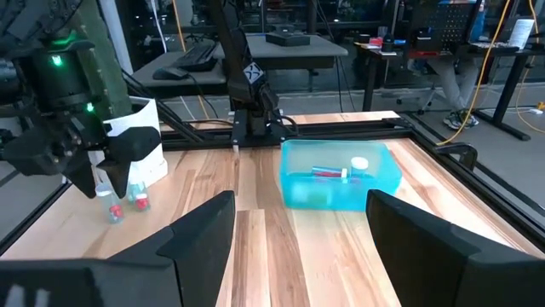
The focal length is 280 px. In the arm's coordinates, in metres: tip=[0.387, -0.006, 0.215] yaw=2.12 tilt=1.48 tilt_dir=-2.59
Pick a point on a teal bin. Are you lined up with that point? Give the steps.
Teal bin: at (312, 191)
Spot straight below the gripper: below the image
Offset right in the image: about 0.039 m
Offset up in the image: about 0.259 m
Image right, in the arm's axes = (cos(yaw), sin(yaw)) = (cos(2.12), sin(2.12)) = (-0.522, 0.853)
Image up, in the arm's axes = (-sin(yaw), cos(yaw)) = (-0.853, -0.522)
Move = offset right * image right + offset up * image up = 0.039 * (-0.522, 0.853) + 0.259 * (-0.853, -0.522) = (-0.241, -0.102) m
New position = tip + move = (0.387, -0.006) + (-0.241, -0.102) = (0.146, -0.108) m
Length of the move = sqrt((-0.241)^2 + (-0.102)^2) = 0.262 m
Lined up (within 0.02 m)? 0.262 >= 0.02, so no
